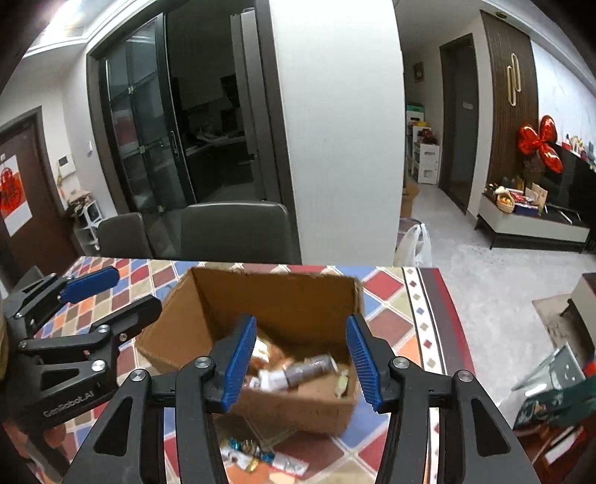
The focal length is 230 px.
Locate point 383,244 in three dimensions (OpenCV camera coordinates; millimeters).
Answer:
(495, -74, 1325)

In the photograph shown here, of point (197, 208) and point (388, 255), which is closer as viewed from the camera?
point (197, 208)

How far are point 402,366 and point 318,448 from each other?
24.5 cm

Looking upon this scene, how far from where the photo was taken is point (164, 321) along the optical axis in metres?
0.24

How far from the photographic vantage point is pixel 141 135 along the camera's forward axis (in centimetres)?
117.7

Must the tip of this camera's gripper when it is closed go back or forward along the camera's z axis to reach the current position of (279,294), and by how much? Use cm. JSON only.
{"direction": "forward", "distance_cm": 15.9}

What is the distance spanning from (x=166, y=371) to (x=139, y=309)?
0.13m

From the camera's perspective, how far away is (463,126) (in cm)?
186.2

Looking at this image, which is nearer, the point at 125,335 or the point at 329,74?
the point at 125,335

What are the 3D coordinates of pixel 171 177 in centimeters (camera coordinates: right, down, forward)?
(-92.1, -56.2, 137.0)

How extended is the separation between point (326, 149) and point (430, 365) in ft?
3.39

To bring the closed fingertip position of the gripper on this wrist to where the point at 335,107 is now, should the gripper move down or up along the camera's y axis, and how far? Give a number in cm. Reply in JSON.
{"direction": "up", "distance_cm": 73.9}

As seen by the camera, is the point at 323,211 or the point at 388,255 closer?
the point at 323,211

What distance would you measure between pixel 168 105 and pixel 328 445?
66.37 inches

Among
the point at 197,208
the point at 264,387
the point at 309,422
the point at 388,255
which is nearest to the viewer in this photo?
the point at 309,422

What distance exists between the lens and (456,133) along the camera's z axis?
6.794ft

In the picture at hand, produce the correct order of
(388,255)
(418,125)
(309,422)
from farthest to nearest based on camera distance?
(418,125) → (388,255) → (309,422)

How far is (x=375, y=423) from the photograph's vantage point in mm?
232

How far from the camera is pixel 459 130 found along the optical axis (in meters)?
1.96

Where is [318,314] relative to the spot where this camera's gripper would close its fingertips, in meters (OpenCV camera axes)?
(0.021, 0.040, 0.166)

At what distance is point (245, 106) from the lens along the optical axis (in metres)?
1.16

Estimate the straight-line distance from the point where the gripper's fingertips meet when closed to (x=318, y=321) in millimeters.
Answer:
183

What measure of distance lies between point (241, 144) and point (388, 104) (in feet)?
8.50

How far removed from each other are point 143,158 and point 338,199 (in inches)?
56.04

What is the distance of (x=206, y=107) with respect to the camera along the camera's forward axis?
9.024 feet

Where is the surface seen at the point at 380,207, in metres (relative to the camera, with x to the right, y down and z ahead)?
(0.432, -0.269, 1.186)

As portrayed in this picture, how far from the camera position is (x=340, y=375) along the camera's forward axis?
11.45 inches
